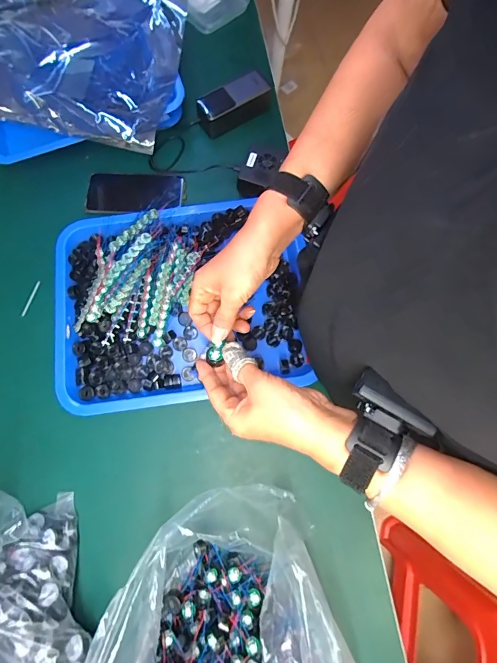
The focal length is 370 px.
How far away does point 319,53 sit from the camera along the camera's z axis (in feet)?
4.87

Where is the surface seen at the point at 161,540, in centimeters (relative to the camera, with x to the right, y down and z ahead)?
(-9.1, 20.9, 39.8)

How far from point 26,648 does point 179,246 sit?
1.657ft

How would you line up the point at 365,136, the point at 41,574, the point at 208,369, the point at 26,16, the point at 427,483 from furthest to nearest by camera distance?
the point at 26,16 → the point at 41,574 → the point at 208,369 → the point at 365,136 → the point at 427,483

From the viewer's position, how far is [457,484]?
0.28 metres

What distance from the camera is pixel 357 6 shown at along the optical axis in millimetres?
1512

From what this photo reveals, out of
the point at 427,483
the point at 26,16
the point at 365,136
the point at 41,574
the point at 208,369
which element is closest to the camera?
the point at 427,483

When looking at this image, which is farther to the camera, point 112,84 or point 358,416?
point 112,84

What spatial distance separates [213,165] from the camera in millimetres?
607

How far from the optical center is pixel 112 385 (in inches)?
21.02

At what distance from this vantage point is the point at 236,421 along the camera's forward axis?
13.69 inches

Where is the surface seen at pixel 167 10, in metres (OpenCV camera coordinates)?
(-0.128, -0.511, 0.538)

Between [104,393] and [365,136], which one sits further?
[104,393]

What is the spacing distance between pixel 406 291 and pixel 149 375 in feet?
1.30

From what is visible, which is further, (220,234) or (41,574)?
(220,234)

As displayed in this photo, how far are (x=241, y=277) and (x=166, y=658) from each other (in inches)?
16.44

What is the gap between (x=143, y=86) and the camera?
1.862 ft

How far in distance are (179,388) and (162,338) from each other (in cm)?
7.8

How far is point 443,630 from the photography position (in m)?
1.33

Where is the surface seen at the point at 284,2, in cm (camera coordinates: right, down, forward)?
(8.6, -79.3, 82.9)

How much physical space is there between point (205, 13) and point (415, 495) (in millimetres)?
866

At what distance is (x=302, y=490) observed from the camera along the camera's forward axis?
0.56 metres

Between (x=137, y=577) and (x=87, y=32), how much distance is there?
0.75 metres
